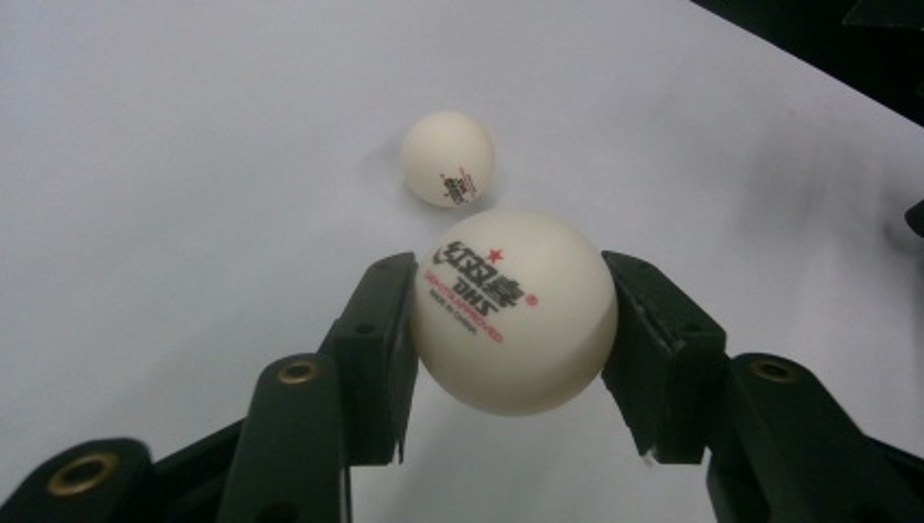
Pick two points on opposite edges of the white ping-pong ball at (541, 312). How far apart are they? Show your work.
Physical size ≈ 3.3 cm
Endpoints: (415, 312), (617, 312)
Apparent size = 617 - 415 = 202 px
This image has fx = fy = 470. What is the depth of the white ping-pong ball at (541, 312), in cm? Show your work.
Distance from the camera = focal length × physical size / apparent size = 470 × 3.3 / 202 = 7.7 cm
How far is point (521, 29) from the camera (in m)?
0.308
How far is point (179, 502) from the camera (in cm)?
5.5
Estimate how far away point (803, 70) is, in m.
0.364
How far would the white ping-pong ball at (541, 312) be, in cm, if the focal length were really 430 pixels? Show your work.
Distance from the camera = focal length × physical size / apparent size = 430 × 3.3 / 202 = 7.0 cm
